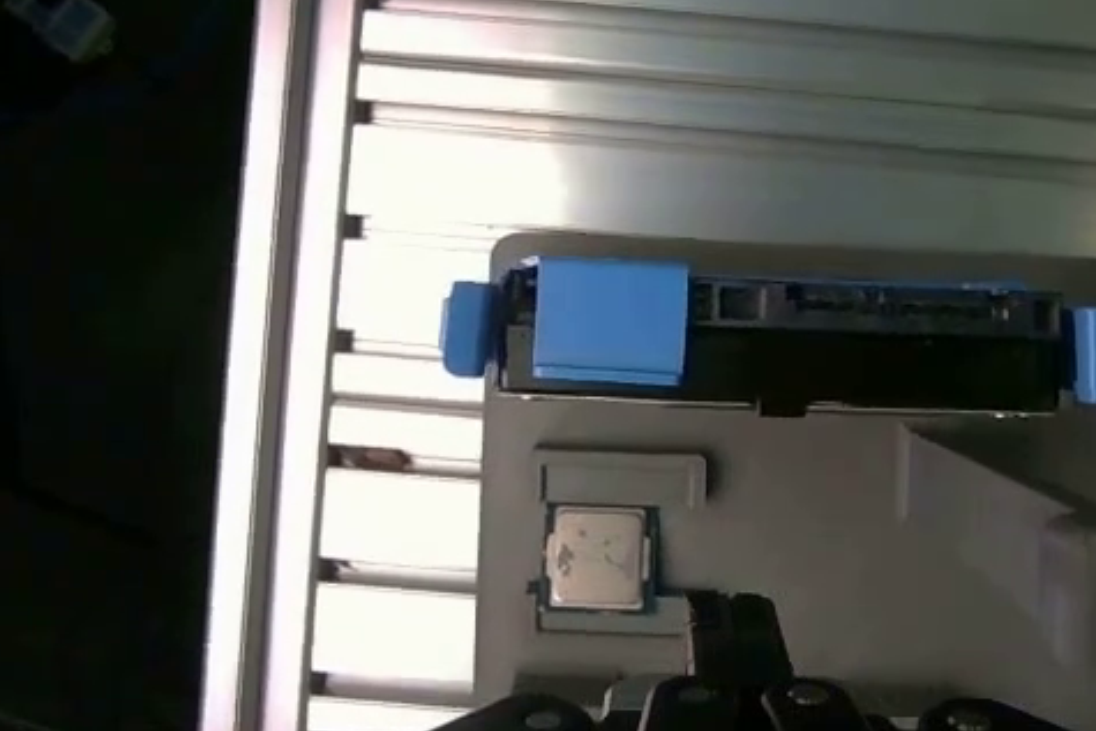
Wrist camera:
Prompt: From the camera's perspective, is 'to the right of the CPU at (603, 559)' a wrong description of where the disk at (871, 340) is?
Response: no

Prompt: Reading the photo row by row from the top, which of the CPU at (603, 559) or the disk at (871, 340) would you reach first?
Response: the disk

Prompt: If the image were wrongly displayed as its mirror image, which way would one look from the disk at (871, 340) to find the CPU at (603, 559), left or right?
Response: right

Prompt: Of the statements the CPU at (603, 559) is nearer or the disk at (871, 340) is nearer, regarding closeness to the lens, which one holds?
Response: the disk is nearer

